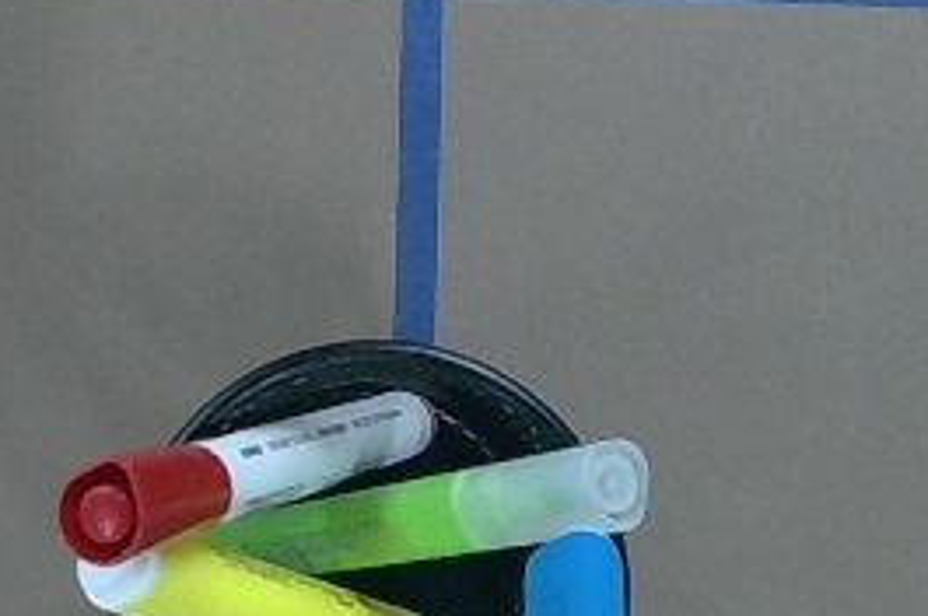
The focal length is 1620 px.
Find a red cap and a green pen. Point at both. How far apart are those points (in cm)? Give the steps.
Red cap: at (127, 505), depth ≈ 25.3 cm
Green pen: at (509, 505), depth ≈ 27.8 cm
Gap in the image plane ≈ 6.1 cm
Depth gap = 27.8 - 25.3 = 2.5 cm
Distance = sqrt(gap in the image plane^2 + depth gap^2) = sqrt(6.1^2 + 2.5^2) = 6.6 cm
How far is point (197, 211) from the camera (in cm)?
38.3
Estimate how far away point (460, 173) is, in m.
0.388
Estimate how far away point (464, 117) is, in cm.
38.9
